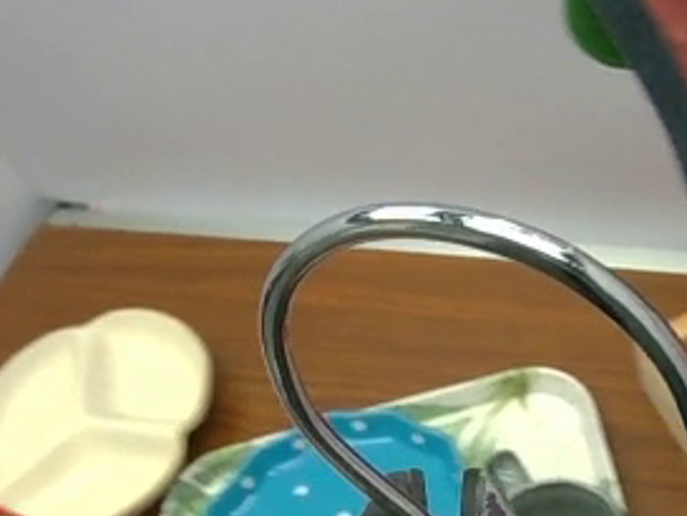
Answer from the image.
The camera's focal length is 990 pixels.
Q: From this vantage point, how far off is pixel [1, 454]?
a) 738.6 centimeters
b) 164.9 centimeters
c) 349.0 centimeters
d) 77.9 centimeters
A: d) 77.9 centimeters
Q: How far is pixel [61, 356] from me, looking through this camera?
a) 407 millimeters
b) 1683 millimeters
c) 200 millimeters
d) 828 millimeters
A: d) 828 millimeters
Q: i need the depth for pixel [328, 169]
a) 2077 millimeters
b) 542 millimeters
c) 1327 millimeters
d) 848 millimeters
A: d) 848 millimeters
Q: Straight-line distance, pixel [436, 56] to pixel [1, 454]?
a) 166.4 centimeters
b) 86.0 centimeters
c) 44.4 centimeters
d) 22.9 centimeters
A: c) 44.4 centimeters
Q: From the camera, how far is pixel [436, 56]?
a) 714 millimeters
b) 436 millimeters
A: a) 714 millimeters
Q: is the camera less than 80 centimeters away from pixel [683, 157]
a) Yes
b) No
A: a) Yes
